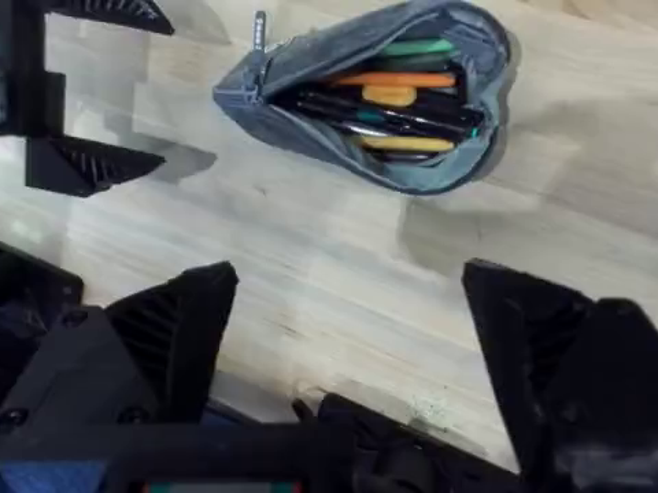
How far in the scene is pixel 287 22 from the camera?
17.08 inches

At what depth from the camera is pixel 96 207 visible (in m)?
0.541

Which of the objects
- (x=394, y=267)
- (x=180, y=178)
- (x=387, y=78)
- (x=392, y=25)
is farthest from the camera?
(x=180, y=178)

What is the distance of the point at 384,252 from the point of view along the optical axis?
451 mm

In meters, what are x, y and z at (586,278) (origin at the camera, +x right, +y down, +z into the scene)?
(0.209, 0.026, 0.401)

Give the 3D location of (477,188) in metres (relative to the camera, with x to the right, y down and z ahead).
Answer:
(0.124, -0.049, 0.413)

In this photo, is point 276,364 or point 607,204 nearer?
point 607,204

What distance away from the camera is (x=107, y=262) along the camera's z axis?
553 millimetres

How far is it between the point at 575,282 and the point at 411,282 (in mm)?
134

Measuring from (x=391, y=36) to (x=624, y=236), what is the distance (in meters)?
0.239

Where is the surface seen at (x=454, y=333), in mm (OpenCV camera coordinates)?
(112, 78, 446)

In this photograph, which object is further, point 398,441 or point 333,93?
point 398,441

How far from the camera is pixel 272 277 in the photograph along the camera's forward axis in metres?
0.493

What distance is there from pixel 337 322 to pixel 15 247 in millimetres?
391

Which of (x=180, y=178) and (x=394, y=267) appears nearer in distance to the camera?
(x=394, y=267)

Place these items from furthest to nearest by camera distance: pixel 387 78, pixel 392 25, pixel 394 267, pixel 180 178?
pixel 180 178 → pixel 394 267 → pixel 387 78 → pixel 392 25

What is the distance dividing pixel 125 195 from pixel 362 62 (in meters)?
0.290

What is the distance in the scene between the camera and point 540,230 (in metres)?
0.404

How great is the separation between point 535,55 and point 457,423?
32.7 cm

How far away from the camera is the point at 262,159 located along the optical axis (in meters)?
0.469

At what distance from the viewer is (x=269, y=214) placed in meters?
0.479

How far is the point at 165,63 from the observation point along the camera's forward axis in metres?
0.479

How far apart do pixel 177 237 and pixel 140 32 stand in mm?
200
